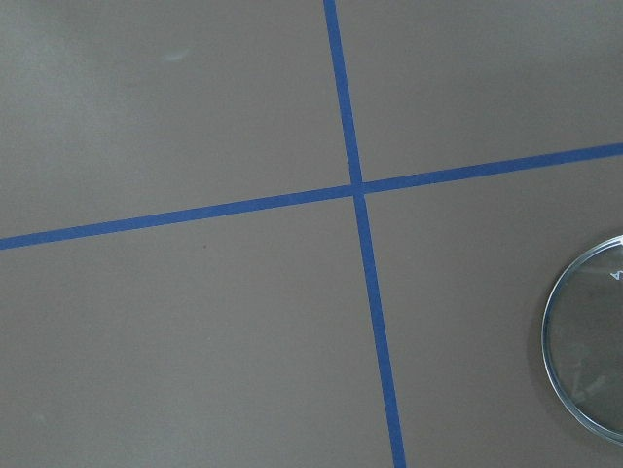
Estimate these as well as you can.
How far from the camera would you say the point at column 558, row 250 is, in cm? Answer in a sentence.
The depth is 37.6 cm.
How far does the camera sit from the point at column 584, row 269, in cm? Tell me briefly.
Roughly 37.4 cm from the viewpoint.
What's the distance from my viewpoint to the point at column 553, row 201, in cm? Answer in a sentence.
I'd estimate 37.8 cm.
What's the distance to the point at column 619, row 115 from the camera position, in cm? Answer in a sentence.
I'd say 37.7 cm.
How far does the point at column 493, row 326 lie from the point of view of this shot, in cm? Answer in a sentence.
I'd say 37.8 cm.
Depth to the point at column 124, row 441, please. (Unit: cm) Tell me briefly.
Approximately 39.4 cm.
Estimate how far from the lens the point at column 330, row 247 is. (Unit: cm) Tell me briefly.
About 38.9 cm from the camera.
